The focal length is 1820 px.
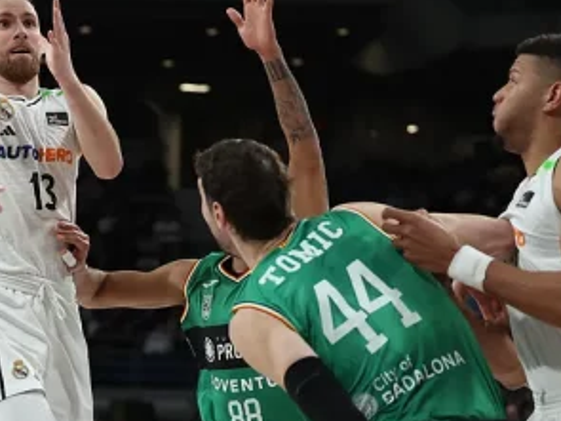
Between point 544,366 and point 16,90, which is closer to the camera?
point 544,366

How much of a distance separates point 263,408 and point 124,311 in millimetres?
22842

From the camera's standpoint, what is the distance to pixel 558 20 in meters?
28.3

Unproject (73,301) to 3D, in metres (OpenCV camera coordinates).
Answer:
(-0.78, 0.34, 6.85)

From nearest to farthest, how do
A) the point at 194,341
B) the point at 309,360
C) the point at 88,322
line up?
the point at 309,360 < the point at 194,341 < the point at 88,322

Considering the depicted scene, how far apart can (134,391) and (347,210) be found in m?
21.9

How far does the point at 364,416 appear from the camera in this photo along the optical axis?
15.0ft

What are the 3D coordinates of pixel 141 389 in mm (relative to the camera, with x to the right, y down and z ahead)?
(-2043, 2637, 26767)

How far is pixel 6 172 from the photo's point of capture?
6729 millimetres

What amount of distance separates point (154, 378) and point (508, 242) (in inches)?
872

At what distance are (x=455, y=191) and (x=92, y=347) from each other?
6.67 metres

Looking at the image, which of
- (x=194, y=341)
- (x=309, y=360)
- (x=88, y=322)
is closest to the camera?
(x=309, y=360)

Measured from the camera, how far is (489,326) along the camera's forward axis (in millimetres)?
5331

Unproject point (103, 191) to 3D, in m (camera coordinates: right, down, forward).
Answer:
(-3.02, -0.33, 31.13)

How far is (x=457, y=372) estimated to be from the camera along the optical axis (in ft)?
15.7

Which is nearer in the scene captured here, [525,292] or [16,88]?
[525,292]

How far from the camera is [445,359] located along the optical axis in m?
4.79

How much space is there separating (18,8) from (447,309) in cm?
272

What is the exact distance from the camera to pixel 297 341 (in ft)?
15.0

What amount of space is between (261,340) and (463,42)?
24510mm

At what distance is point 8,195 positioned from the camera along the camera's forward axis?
6.75 meters

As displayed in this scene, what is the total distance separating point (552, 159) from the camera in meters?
5.04

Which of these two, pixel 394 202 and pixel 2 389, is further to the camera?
pixel 394 202
